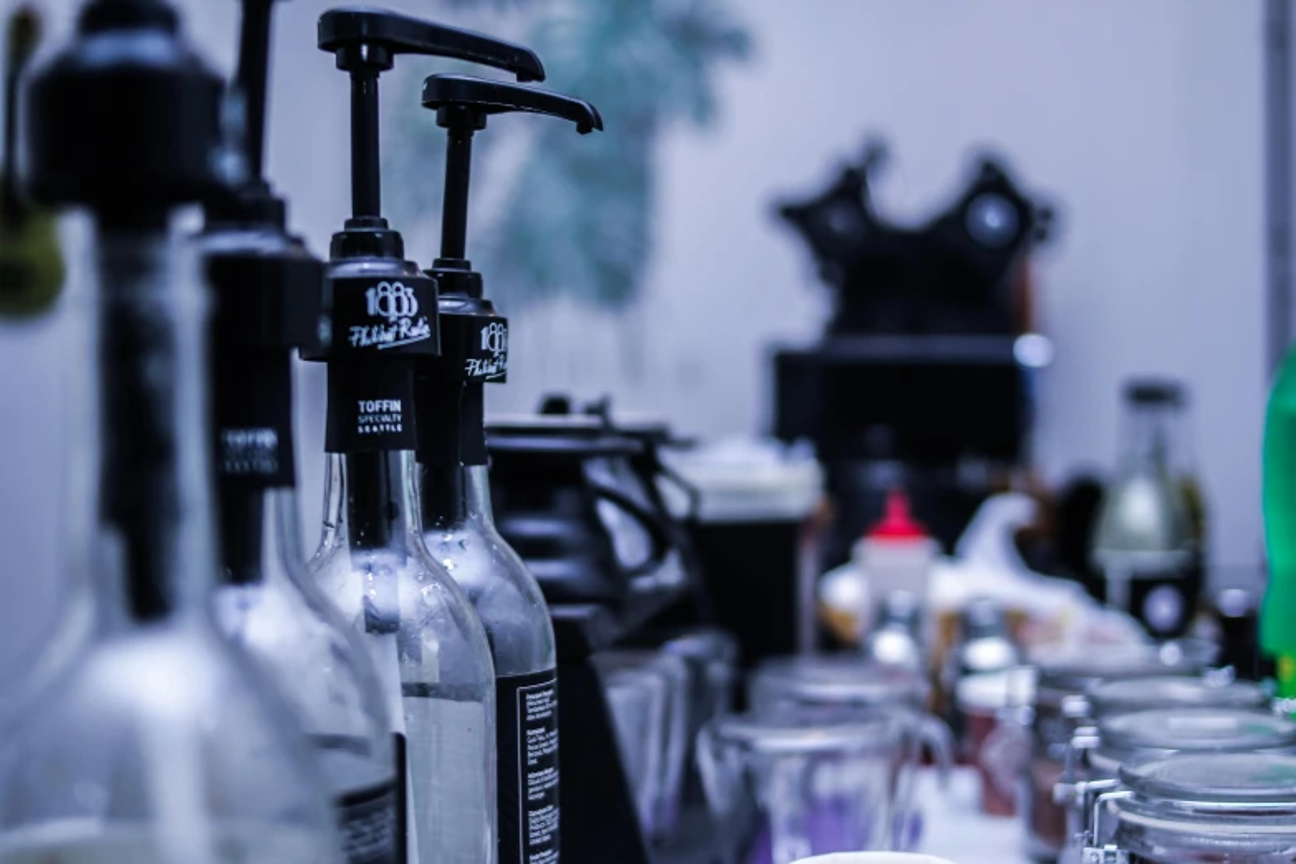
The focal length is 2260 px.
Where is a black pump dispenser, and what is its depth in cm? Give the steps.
Pixel: (378, 265)
Edge pixels: (358, 543), (403, 17)
Apparent size = sqrt((403 - 358)**2 + (543 - 17)**2) = 528 px
Actual size ~ 19.8 cm
Distance = focal length * actual size / apparent size = 2260 * 19.8 / 528 = 84.8 cm
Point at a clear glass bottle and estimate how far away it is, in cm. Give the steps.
Pixel: (272, 543)
Edge pixels: (217, 220), (356, 861)
Apparent size = sqrt((356 - 217)**2 + (861 - 220)**2) = 656 px
Actual size ~ 22.3 cm
Distance = focal length * actual size / apparent size = 2260 * 22.3 / 656 = 76.8 cm
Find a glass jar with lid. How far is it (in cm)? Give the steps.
Pixel: (1071, 715)
Edge pixels: (1027, 851), (1128, 646)
Apparent size = sqrt((1128 - 1027)**2 + (851 - 646)**2) = 229 px
Actual size ~ 13.7 cm
Distance = focal length * actual size / apparent size = 2260 * 13.7 / 229 = 135.2 cm
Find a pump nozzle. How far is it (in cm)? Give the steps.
Pixel: (416, 38)
Edge pixels: (320, 30), (538, 60)
Apparent size = sqrt((538 - 320)**2 + (60 - 30)**2) = 220 px
Actual size ~ 8.5 cm
Distance = focal length * actual size / apparent size = 2260 * 8.5 / 220 = 87.3 cm
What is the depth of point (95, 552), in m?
0.701
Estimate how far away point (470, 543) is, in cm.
93.5
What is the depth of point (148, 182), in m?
0.688
